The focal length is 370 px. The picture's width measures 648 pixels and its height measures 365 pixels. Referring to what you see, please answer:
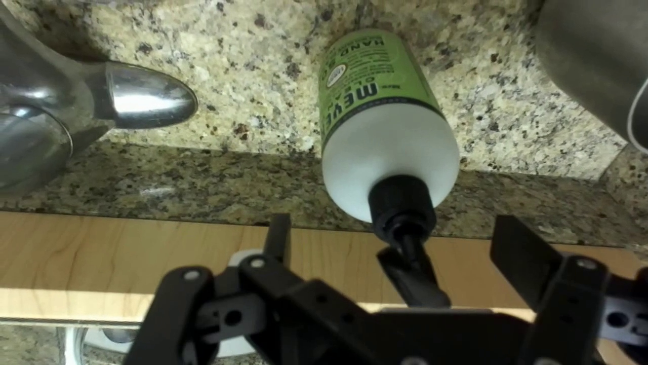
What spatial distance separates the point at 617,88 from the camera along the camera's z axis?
17.4 cm

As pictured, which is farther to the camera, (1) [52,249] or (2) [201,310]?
(1) [52,249]

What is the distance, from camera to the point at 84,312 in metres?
0.205

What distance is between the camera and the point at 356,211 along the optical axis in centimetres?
18.3

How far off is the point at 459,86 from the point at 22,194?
0.286 meters

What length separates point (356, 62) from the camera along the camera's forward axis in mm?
204

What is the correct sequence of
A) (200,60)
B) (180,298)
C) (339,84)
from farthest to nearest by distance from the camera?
(200,60) → (339,84) → (180,298)

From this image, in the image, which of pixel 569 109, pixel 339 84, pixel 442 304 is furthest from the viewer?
pixel 569 109

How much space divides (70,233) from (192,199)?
75 millimetres

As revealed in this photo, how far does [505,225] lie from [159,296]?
129 millimetres

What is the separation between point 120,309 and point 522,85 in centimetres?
30.6

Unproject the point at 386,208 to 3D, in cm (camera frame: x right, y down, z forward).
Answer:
(2.7, 1.0, 15.9)

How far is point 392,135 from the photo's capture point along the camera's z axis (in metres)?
0.164

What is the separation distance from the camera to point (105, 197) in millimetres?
256

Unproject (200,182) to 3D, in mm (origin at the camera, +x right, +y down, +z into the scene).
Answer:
(-92, -2, 279)

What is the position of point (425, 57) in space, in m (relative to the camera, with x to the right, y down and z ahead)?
(0.071, -0.089, 0.260)

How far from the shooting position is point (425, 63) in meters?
0.264

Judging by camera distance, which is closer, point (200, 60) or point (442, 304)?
point (442, 304)

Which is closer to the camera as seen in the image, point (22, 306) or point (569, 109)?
point (22, 306)

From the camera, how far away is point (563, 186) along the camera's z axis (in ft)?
1.087

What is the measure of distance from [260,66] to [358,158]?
5.07 inches

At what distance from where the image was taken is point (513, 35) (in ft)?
0.825

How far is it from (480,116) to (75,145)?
28.7 cm
